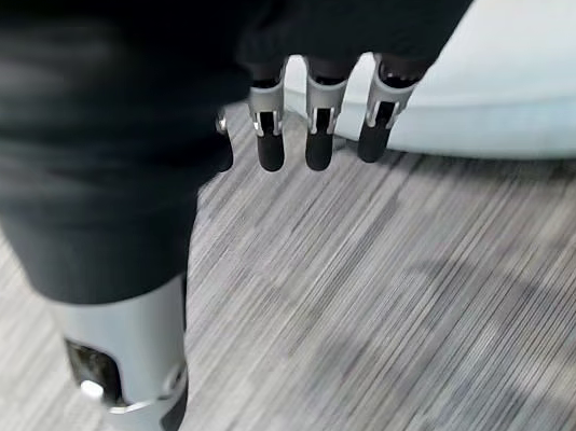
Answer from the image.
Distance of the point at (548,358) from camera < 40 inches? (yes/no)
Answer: Yes
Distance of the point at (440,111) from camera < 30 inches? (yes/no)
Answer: Yes
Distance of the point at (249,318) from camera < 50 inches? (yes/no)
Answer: Yes
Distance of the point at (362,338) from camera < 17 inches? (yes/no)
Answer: No
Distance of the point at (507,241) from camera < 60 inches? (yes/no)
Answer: Yes
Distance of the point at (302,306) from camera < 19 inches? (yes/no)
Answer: No
